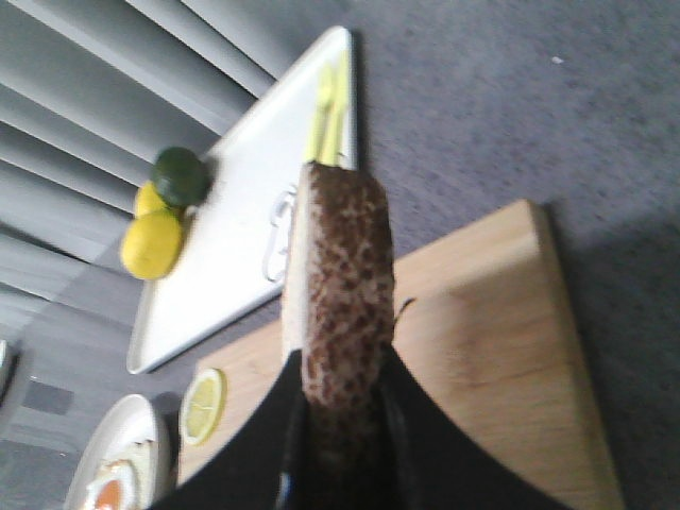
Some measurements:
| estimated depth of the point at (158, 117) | 73.0 cm |
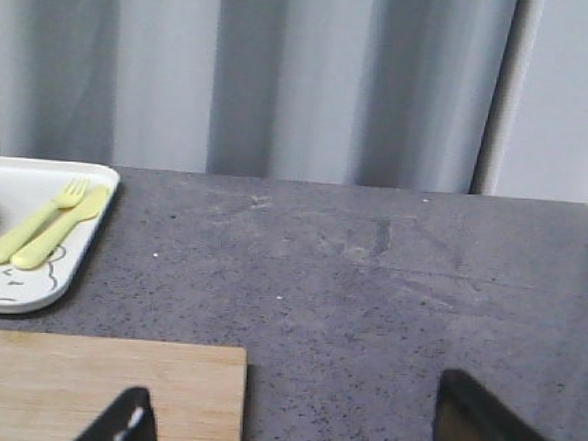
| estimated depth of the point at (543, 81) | 71.3 cm |
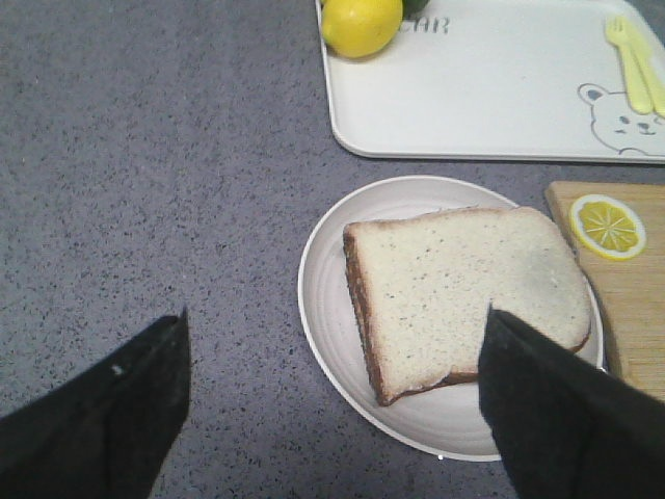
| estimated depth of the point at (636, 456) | 6.6 cm |
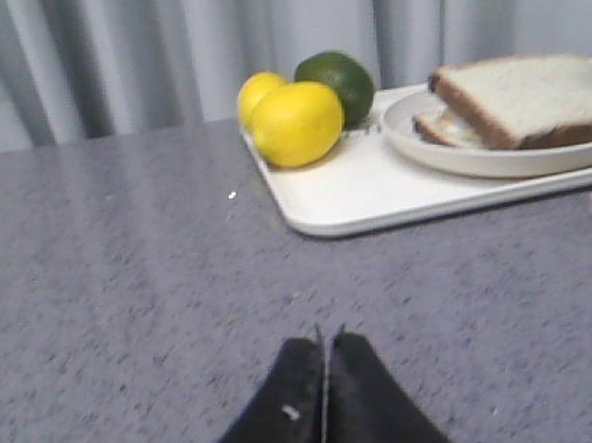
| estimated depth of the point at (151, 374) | 34.0 cm |
